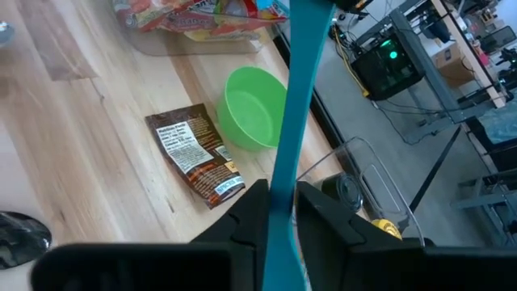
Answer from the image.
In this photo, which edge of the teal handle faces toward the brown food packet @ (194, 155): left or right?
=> left
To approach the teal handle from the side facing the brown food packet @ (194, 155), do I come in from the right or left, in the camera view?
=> left
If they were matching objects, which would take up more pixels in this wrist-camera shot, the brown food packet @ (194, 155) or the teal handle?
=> the teal handle
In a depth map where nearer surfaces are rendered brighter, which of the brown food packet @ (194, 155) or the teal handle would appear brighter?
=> the teal handle
